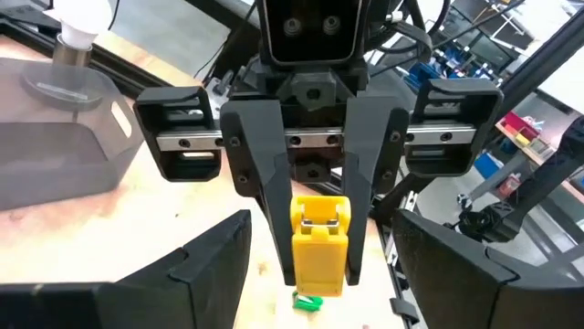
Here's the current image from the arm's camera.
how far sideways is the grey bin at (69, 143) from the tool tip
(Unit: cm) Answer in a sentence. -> The side-to-side move that centers the gripper on the grey bin at (69, 143) is 28.9 centimeters left.
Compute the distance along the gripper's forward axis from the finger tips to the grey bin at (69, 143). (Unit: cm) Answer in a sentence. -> To be level with the grey bin at (69, 143), the gripper must still advance 25.3 centimeters.
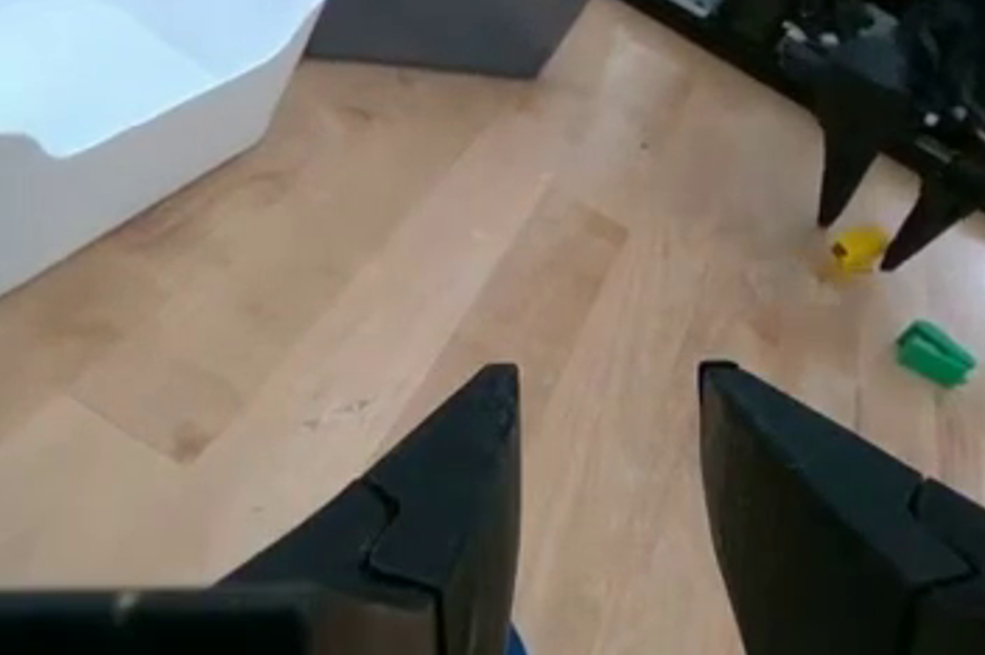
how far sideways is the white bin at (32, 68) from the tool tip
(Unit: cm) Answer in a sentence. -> The side-to-side move that centers the gripper on the white bin at (32, 68) is 21.7 centimeters left.
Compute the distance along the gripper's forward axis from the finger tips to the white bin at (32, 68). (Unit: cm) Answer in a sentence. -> To be level with the white bin at (32, 68), the gripper must still advance 28.2 centimeters.
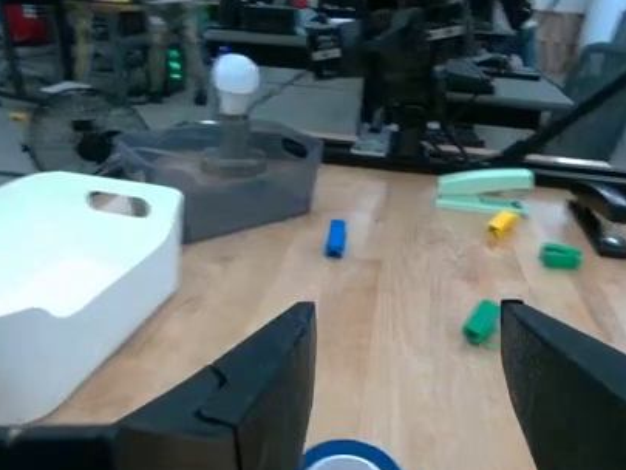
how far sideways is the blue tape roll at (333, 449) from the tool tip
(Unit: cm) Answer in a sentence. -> The side-to-side move that centers the gripper on the blue tape roll at (333, 449) is 2.4 centimeters left.
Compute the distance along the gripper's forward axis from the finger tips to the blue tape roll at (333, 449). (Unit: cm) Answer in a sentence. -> To be level with the blue tape roll at (333, 449), the gripper must still advance 10.7 centimeters.
